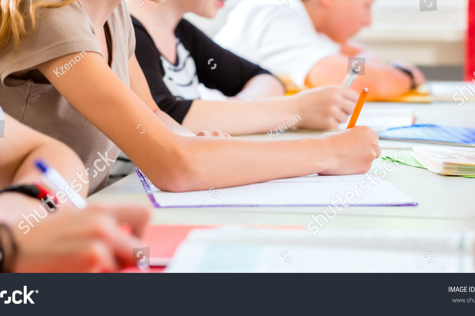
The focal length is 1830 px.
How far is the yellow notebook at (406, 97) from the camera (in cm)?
357.4
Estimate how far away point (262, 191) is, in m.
2.497
